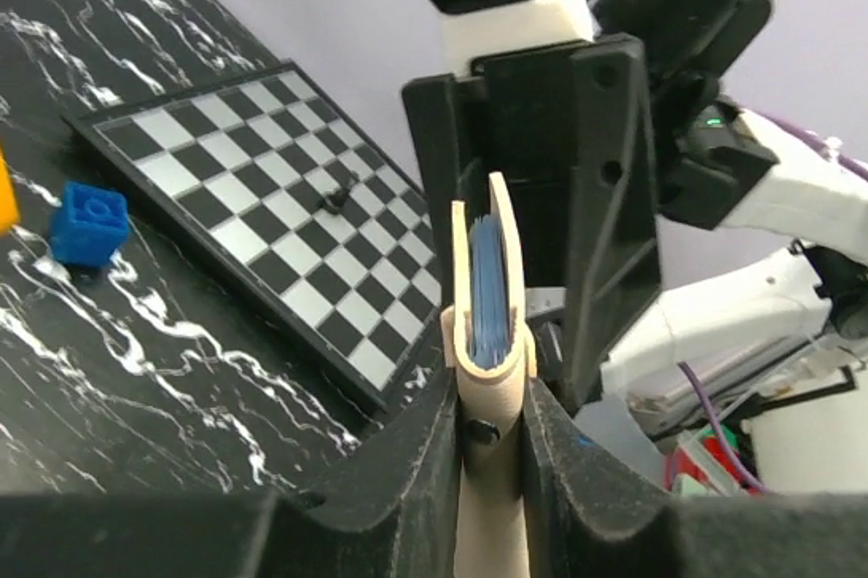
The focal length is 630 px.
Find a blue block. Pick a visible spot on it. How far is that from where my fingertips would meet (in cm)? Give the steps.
Where the fingertips would meet: at (490, 387), depth ≈ 14.9 cm
Blue block: at (89, 226), depth ≈ 37.6 cm
Forward = object depth - fingertip depth = 37.6 - 14.9 = 22.7 cm
Right of the fingertips ≈ -24.7 cm
Down from the fingertips ≈ -6.9 cm
Distance = √(forward² + right² + down²) = √(22.7² + (-24.7)² + (-6.9)²) = 34.2 cm
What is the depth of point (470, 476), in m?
0.130
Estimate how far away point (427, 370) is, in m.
0.594
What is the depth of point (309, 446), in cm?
44.9
